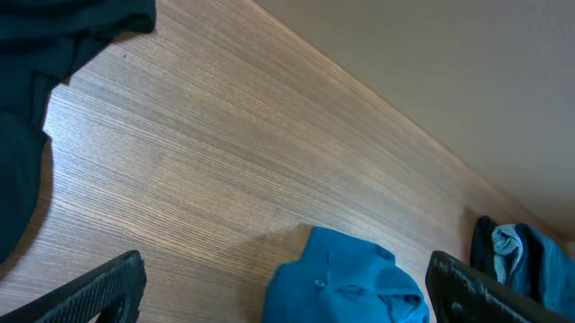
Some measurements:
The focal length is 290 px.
Tell me whether the cloth located at (344, 285) is above or below the gripper axis in the wrist view, and how far.
(A) down by 20 centimetres
(B) up by 20 centimetres
Answer: (A)
What's the remaining forward stroke to the cloth located at (344, 285)?
(A) 35 centimetres
(B) 72 centimetres
(C) 17 centimetres
Answer: (C)
Is the target, the cloth located at (344, 285), left or right of where the fingers are?
(A) right
(B) left
Answer: (A)
